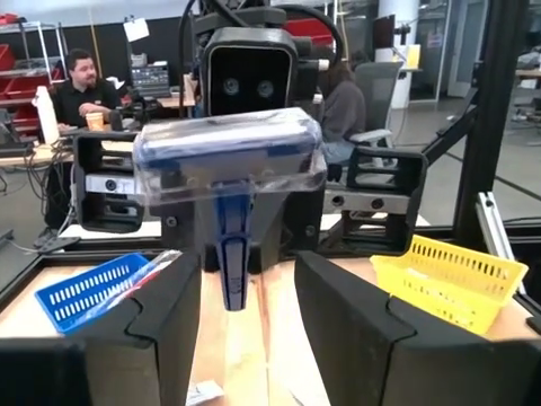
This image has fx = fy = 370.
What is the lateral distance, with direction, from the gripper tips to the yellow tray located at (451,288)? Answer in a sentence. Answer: Measured left/right from the fingertips, the yellow tray located at (451,288) sits 27.5 centimeters right.
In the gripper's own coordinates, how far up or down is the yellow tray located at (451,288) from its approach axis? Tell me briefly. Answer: Shift 18.9 centimeters down.
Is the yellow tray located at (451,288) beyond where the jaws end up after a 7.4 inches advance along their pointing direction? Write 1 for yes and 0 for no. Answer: 1
